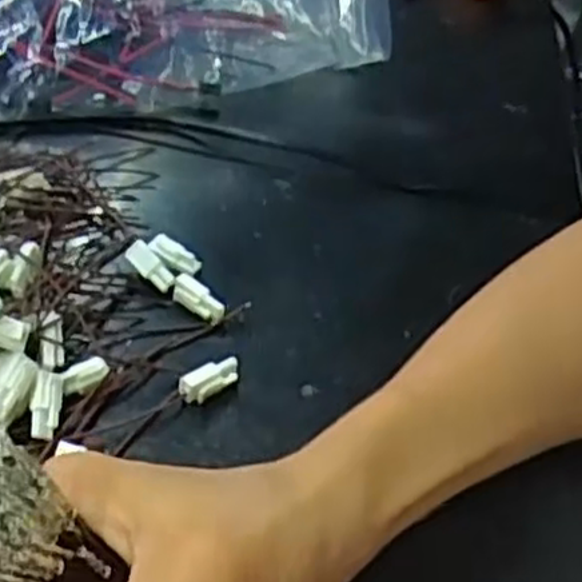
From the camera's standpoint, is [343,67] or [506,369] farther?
[343,67]

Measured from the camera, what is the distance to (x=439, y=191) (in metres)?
0.49

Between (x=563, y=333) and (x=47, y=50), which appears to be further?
(x=47, y=50)

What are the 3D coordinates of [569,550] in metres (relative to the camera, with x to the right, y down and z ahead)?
(0.095, 0.090, 0.342)

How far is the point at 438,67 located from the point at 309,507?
0.39 metres

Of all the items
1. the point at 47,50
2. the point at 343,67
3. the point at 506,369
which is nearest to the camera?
the point at 506,369

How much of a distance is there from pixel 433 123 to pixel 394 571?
0.939 ft

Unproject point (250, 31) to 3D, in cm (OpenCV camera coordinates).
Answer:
(-2.6, -16.3, 56.2)

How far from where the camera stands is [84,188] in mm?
435

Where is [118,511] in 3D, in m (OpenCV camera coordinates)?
(-0.046, 0.058, 0.241)

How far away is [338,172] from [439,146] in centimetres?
7.1

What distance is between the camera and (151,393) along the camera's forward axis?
1.185 ft

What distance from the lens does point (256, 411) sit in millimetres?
368

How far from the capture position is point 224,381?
36.5cm

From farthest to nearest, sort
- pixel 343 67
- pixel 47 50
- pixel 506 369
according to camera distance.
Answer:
pixel 343 67
pixel 47 50
pixel 506 369

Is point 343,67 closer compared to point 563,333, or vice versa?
point 563,333

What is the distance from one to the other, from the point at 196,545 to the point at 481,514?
146 mm

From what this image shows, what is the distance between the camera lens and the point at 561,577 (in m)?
0.34

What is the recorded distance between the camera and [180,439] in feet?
1.14

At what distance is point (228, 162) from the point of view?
0.47m

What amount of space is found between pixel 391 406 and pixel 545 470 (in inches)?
3.36

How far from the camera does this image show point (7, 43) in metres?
0.47

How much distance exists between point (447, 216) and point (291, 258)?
9.1 cm
